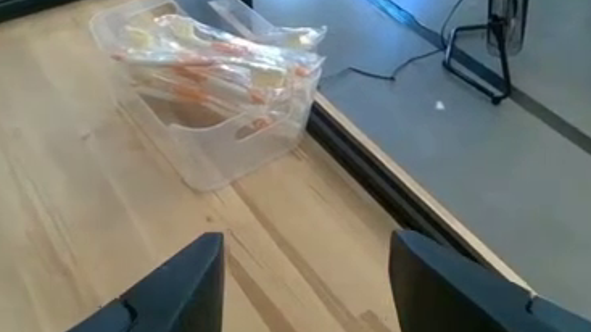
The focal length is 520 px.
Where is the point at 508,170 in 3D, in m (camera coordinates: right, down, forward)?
(0.666, 0.012, 1.679)

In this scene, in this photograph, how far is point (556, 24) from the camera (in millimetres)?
2263

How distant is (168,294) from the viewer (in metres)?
0.07

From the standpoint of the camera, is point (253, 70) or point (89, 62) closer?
point (253, 70)

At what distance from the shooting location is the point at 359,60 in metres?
2.02

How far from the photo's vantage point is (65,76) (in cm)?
53.8

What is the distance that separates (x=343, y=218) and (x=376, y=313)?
0.284 feet

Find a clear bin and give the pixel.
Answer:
[216,70]

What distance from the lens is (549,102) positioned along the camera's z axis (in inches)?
75.25

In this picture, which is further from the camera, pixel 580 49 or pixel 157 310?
pixel 580 49

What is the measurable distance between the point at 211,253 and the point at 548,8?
8.609 ft

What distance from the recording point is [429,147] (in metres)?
1.72

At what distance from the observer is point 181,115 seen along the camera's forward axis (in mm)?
503

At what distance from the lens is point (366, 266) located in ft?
1.34

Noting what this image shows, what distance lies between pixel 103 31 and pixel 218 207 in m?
0.20

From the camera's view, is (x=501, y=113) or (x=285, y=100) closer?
(x=285, y=100)

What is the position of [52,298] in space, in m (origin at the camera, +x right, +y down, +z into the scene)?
(-0.177, 0.097, 0.370)

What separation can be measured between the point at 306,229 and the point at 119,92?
0.25 meters
